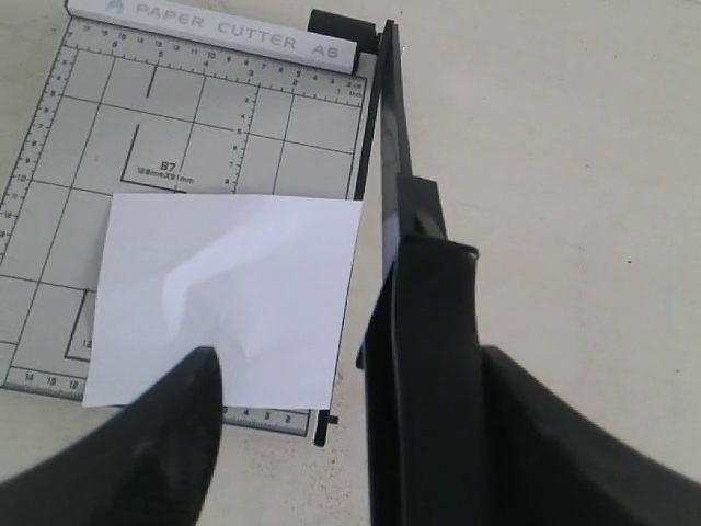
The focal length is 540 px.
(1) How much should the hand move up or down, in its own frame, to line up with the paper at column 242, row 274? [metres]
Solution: Down 0.039 metres
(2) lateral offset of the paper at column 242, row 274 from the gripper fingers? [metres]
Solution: Left 0.051 metres
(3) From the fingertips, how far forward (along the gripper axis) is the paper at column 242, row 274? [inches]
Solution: 5.8 inches
